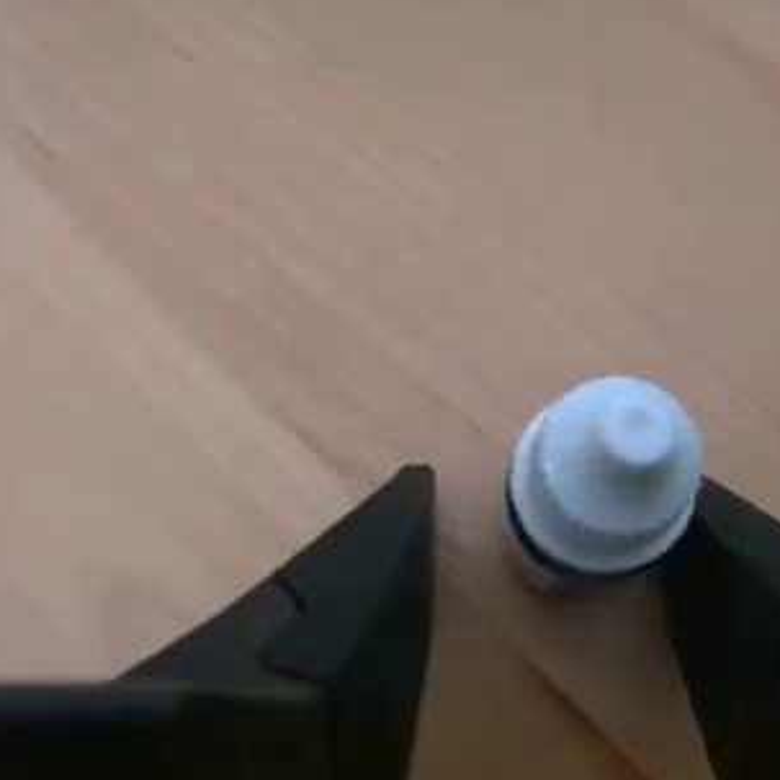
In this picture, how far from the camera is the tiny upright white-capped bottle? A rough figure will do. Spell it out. Seventy-three millimetres
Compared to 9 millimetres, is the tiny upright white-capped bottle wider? Yes
